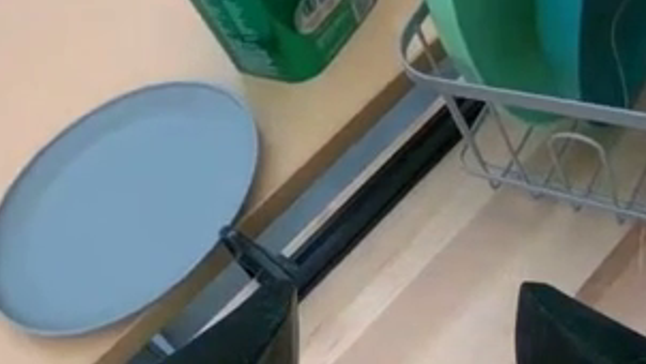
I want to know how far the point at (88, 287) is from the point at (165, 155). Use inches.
Straight line: 5.5 in.

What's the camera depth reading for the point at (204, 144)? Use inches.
About 24.3 in.

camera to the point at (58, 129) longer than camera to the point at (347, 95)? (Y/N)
Y.

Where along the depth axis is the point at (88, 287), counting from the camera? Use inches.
Around 21.9 in.

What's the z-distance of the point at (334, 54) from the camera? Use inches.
About 25.1 in from the camera.

